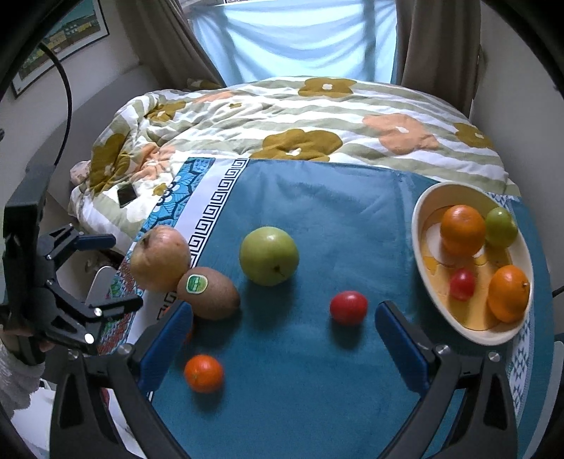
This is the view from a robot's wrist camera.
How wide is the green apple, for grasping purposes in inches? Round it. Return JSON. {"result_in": 2}
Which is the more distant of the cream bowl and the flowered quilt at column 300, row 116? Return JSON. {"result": "flowered quilt"}
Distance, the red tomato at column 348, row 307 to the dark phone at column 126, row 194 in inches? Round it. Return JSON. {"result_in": 34}
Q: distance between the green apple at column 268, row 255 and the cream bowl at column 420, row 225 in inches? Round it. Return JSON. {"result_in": 6}
